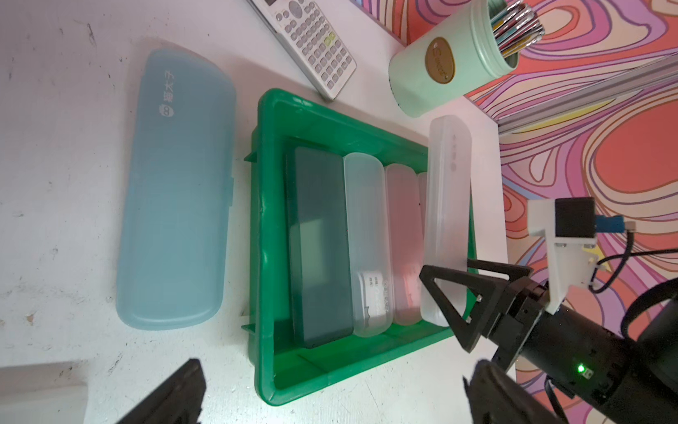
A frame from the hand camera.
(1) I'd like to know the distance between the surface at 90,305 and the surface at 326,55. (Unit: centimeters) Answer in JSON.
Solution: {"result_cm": 33.8}
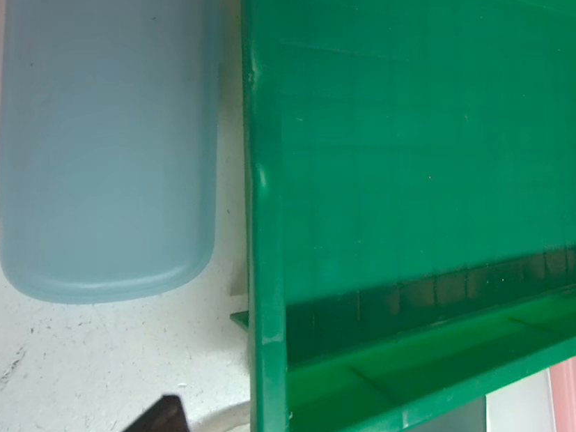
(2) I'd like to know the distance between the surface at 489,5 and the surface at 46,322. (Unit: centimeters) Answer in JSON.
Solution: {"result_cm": 30.2}
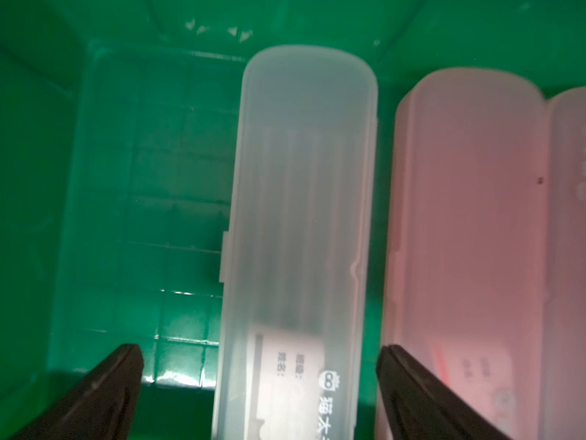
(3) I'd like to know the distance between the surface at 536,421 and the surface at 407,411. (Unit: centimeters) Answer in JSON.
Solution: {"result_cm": 12.4}
